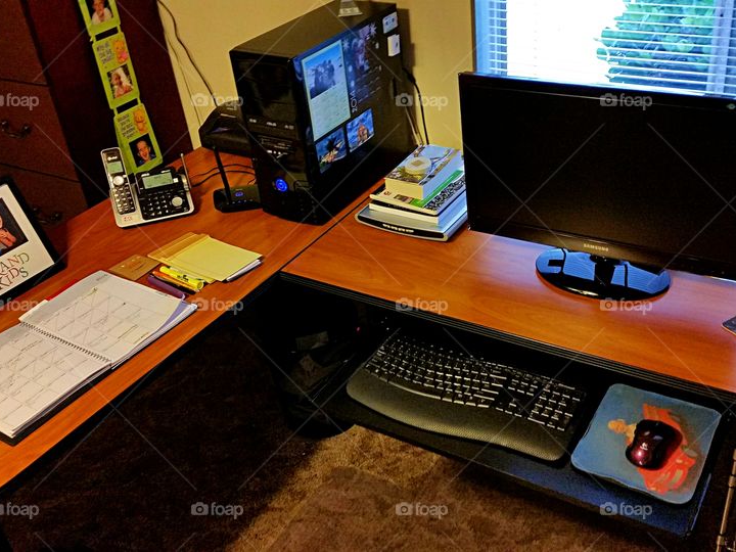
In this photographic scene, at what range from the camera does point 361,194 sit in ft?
7.08

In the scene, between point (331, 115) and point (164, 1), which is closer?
point (331, 115)

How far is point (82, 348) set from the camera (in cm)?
165

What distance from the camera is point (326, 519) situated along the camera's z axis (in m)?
2.06

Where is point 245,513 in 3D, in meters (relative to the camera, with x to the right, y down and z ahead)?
(-0.33, 0.64, 2.11)

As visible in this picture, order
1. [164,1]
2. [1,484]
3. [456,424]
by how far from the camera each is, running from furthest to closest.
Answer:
[164,1] → [456,424] → [1,484]

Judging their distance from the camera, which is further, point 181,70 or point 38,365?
point 181,70

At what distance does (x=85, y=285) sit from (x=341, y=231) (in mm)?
629

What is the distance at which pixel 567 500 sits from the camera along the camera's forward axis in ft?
5.16

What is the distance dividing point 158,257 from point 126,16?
0.96 metres

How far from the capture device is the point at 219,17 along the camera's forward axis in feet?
8.03

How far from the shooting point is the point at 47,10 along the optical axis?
2.24 metres

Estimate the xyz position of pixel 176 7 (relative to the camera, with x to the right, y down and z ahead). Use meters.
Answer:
(-0.61, -0.86, 2.51)

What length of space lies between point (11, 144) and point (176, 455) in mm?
1165

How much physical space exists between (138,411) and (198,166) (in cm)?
80

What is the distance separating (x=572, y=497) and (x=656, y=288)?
0.48 m

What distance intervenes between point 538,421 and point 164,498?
3.66ft

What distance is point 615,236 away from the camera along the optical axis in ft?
5.35

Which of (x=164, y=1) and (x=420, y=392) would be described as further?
(x=164, y=1)

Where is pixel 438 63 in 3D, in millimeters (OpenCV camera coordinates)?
(199, -600, 2183)

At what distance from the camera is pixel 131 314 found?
5.71 ft

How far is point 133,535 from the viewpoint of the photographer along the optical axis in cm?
209

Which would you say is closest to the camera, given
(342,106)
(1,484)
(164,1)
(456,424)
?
(1,484)
